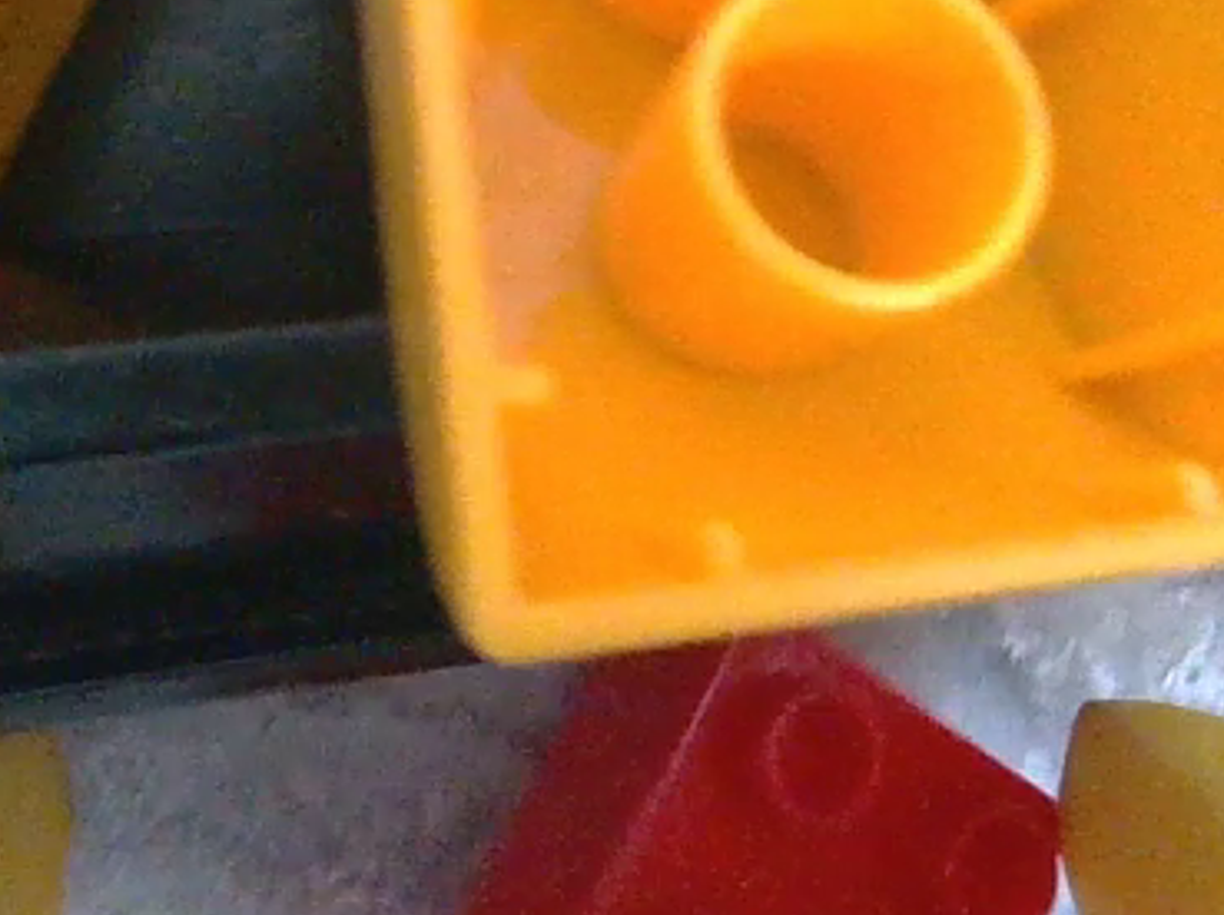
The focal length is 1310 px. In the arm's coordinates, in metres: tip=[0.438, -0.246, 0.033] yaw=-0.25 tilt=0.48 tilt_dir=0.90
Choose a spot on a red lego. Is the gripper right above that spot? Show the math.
Red lego: pixel (761, 880)
Where the gripper would land: (555, 783)
Gap right in the picture ~ 0.012 m
Gap up in the picture ~ -0.003 m
Picture right, in the arm's axes = (cos(yaw), sin(yaw)) = (cos(-0.25), sin(-0.25)) = (0.969, -0.247)
Picture up, in the arm's axes = (-sin(yaw), cos(yaw)) = (0.247, 0.969)
Move = gap right * picture right + gap up * picture up = 0.012 * (0.969, -0.247) + (-0.003) * (0.247, 0.969) = (0.011, -0.006) m
Goal = tip + move = (0.438, -0.246) + (0.011, -0.006) = (0.449, -0.252) m
Distance to move = sqrt(0.011**2 + (-0.006)**2) = 0.013 m
Lined up (within 0.02 m)? 0.013 < 0.02, so yes
